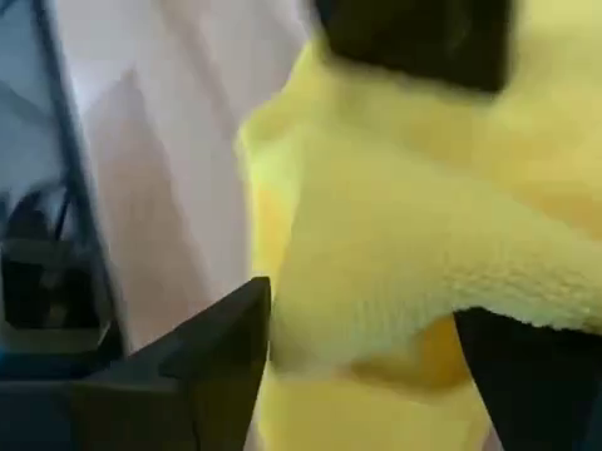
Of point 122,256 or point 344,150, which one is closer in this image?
point 344,150

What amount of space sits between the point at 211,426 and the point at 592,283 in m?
0.065

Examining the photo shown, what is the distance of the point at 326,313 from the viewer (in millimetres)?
89

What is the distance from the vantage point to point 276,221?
11.0 centimetres

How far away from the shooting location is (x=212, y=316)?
0.079 metres

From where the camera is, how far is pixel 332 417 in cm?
13.1

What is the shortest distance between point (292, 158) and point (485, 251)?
0.055m

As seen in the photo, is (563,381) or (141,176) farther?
(141,176)

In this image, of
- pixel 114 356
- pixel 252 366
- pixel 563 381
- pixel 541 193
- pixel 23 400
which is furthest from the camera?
pixel 114 356

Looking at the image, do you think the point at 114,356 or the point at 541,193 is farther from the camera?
the point at 114,356

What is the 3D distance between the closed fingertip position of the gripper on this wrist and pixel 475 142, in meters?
0.059

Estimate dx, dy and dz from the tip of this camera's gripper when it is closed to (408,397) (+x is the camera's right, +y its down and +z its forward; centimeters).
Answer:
(1.5, 3.4, 1.4)

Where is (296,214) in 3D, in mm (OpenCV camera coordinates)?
(-1, -3, 98)

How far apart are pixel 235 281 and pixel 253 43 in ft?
0.401

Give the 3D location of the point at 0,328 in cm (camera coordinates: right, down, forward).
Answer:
(-11.4, 4.0, 16.2)

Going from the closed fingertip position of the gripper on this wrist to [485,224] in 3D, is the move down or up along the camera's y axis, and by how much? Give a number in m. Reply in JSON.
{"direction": "up", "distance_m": 0.019}

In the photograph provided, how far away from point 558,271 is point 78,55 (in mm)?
321

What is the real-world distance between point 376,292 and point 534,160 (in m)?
0.072

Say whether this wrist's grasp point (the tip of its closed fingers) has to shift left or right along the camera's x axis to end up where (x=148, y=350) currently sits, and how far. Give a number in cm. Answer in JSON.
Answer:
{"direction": "left", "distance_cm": 4.2}

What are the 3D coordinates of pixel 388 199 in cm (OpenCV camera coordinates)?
(1.9, -0.5, 8.6)

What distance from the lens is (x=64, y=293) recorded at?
191mm

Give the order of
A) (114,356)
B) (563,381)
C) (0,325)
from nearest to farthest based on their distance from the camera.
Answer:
(563,381), (0,325), (114,356)

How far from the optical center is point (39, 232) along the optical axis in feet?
0.693

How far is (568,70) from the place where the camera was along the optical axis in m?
0.124

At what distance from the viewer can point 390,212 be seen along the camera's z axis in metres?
0.084

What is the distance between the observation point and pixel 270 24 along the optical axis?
20.9cm
